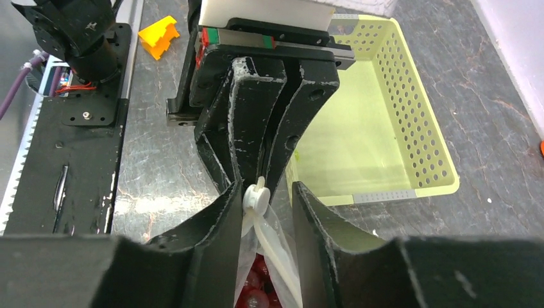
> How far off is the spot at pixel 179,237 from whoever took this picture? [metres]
0.076
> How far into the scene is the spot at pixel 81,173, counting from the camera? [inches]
14.5
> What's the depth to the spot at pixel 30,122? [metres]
0.388
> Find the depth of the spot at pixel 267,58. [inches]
4.5
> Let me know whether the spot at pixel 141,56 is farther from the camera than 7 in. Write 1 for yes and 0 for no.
1
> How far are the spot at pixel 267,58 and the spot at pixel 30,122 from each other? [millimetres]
435
